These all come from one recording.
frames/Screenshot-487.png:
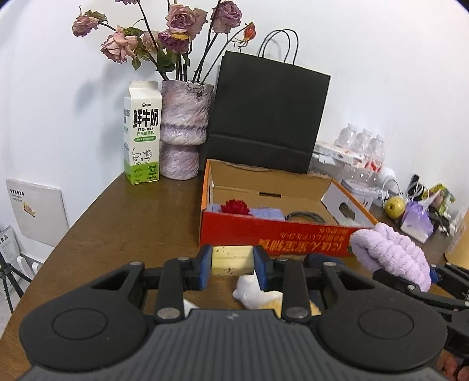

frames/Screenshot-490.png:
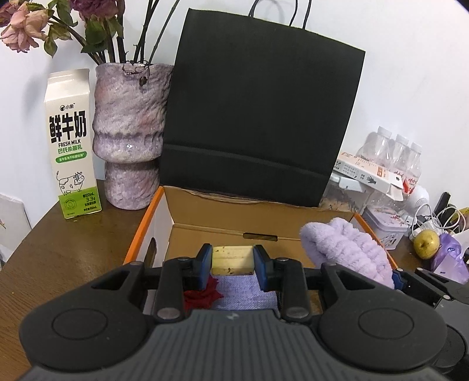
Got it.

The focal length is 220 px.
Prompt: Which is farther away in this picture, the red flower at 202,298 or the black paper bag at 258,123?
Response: The black paper bag

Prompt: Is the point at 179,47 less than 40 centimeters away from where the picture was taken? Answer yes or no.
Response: Yes

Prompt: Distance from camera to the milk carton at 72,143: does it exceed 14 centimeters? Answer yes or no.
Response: Yes

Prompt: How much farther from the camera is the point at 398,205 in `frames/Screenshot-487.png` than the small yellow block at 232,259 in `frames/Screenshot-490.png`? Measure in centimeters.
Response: 38.5 centimeters

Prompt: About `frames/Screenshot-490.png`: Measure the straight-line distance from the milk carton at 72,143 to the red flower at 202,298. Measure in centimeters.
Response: 27.2 centimeters

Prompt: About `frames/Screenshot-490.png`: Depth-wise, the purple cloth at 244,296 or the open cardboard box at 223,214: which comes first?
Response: The purple cloth

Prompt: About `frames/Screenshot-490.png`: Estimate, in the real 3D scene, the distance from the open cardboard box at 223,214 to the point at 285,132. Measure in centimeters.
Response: 15.0 centimeters

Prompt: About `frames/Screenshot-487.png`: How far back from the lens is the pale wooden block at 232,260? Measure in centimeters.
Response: 13.4 centimeters

